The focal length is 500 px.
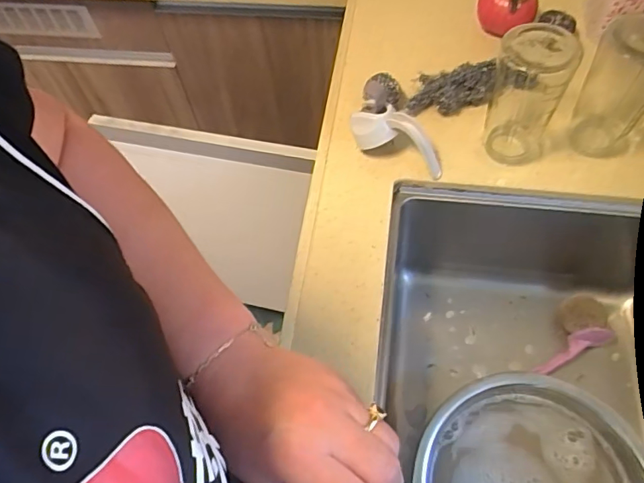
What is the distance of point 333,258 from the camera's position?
600 mm

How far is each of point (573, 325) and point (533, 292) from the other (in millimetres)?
81

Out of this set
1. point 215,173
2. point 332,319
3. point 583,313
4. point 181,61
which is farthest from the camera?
point 181,61

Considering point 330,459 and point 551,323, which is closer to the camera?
point 330,459

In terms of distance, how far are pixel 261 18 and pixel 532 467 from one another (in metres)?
0.91

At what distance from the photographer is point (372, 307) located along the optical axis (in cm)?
56.9

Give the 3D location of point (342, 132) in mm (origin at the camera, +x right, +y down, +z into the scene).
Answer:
(30, -157, 720)

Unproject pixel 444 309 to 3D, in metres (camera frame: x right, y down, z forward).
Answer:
(0.194, 0.108, 0.791)

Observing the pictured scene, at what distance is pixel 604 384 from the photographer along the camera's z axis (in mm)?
716

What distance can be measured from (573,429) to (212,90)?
1005 millimetres

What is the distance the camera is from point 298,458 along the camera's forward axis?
0.24 metres

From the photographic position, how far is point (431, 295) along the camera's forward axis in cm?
80.3

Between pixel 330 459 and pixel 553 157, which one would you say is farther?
pixel 553 157

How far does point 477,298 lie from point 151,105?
0.91 m

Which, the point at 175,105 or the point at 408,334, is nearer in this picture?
the point at 408,334

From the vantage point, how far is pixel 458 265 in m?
0.79

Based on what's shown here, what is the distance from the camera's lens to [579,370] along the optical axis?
0.72 meters

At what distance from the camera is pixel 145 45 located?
1.12m

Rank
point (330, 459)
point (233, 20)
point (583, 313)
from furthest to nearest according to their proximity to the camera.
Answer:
point (233, 20) > point (583, 313) > point (330, 459)

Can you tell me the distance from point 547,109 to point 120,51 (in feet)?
3.12

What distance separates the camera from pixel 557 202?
25.43 inches

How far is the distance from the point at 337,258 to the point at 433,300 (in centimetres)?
26.6

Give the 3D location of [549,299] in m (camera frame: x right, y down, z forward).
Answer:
(0.354, 0.090, 0.780)
